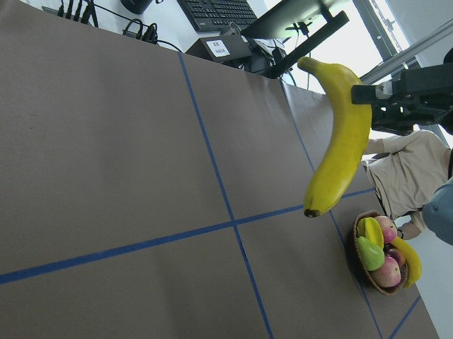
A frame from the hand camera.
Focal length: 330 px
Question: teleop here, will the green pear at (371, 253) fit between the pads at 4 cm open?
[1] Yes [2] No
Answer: [2] No

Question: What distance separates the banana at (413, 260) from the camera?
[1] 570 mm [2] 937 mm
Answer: [2] 937 mm

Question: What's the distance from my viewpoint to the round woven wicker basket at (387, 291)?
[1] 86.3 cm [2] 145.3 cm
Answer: [1] 86.3 cm

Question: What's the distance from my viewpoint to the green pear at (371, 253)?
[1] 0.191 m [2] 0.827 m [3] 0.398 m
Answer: [2] 0.827 m

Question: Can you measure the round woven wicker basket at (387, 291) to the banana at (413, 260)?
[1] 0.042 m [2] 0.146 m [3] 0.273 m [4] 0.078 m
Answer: [2] 0.146 m

